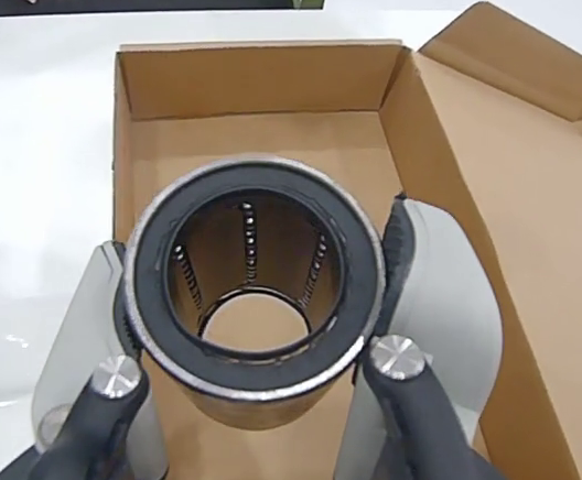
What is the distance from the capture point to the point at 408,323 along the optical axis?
10.1 centimetres

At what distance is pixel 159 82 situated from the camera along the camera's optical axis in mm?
384

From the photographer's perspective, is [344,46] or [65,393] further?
[344,46]

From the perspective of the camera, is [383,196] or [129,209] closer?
[129,209]

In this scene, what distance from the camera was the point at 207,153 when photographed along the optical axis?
0.401 m

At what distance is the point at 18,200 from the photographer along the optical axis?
0.366 meters

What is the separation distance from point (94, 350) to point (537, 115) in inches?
17.81

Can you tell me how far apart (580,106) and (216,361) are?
489 mm

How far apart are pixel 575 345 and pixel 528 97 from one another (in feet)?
0.805

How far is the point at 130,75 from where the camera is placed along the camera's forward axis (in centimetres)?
37.4

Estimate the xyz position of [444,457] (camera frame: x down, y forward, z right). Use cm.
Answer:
(3.1, 7.5, 2.2)

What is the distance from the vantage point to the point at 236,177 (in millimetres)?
115

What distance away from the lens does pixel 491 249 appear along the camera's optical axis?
0.309 metres

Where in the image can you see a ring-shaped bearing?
(257, 375)

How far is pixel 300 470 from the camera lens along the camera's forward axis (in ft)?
0.963

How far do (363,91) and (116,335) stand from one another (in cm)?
36.5

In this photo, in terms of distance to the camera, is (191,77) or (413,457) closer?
(413,457)

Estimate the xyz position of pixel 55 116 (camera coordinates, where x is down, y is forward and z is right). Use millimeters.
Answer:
(-98, 409, -188)
